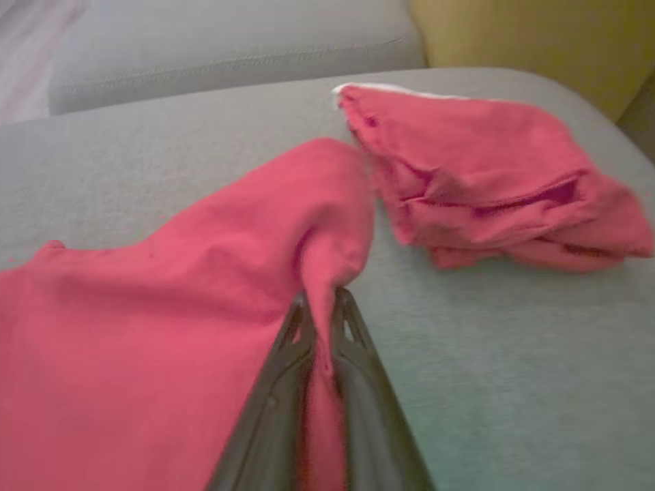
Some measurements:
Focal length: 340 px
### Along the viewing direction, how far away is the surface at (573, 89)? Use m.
About 0.476 m

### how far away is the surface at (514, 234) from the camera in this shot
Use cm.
About 16.5 cm

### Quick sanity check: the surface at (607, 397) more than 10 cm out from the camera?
Yes

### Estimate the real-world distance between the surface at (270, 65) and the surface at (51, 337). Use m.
About 0.418 m

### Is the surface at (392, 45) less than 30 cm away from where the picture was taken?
No

